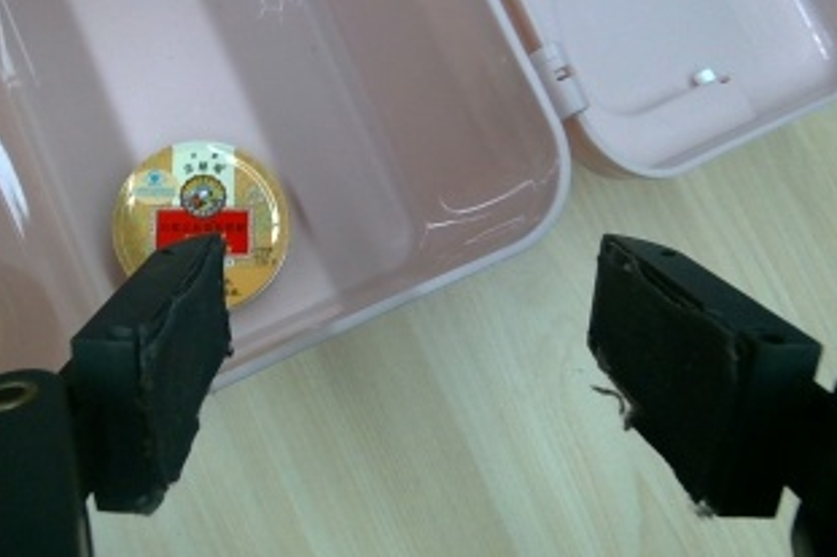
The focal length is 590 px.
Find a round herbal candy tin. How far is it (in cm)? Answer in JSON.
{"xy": [200, 189], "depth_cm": 23.4}
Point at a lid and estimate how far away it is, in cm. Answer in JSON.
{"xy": [703, 22], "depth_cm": 21.9}
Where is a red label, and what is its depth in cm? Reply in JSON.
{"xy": [238, 232], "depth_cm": 23.4}
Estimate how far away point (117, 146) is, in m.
0.26
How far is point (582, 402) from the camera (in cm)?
27.5
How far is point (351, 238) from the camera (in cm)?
26.8
